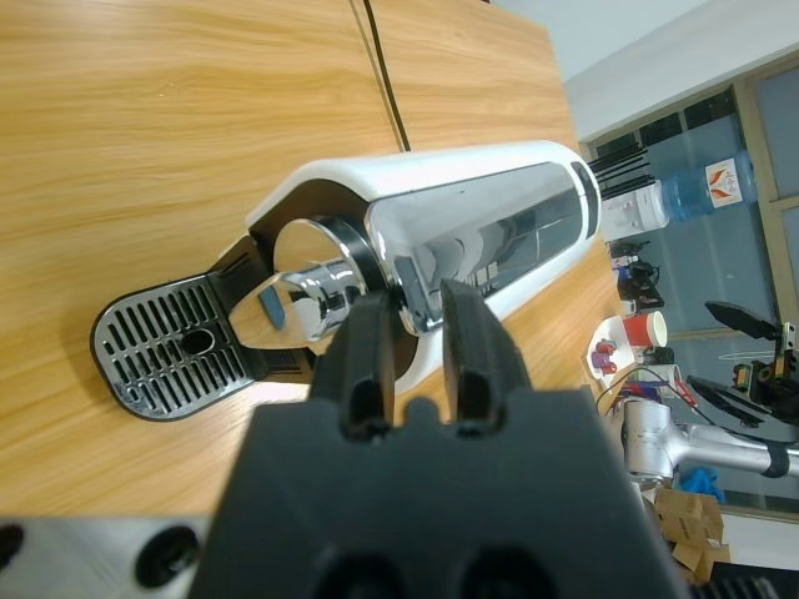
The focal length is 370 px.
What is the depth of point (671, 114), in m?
2.07
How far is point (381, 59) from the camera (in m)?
0.42
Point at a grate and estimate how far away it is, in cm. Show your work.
Pixel: (167, 355)
Opposite edges: (137, 292), (197, 411)
Span in pixels = √((197 − 137)² + (411 − 292)²) = 133 px
Real span ≈ 8.2 cm
Distance = focal length × real span / span in pixels = 370 × 8.2 / 133 = 22.8 cm
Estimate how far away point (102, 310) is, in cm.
21.4
